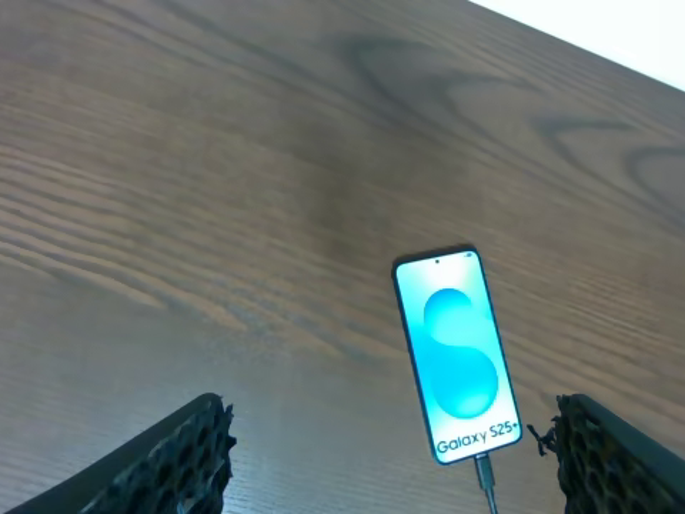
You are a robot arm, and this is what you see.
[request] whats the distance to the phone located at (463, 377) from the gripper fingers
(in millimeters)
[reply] 278
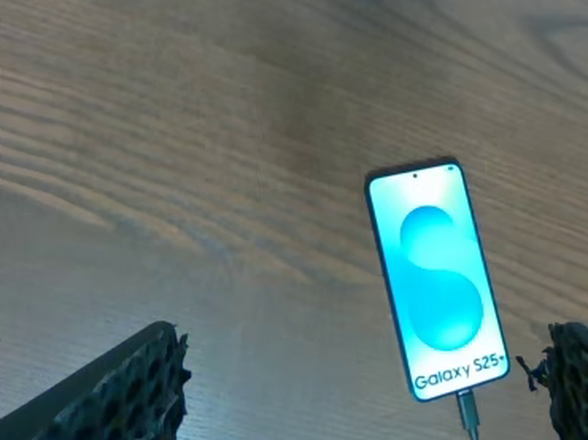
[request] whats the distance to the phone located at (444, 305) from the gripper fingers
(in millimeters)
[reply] 278
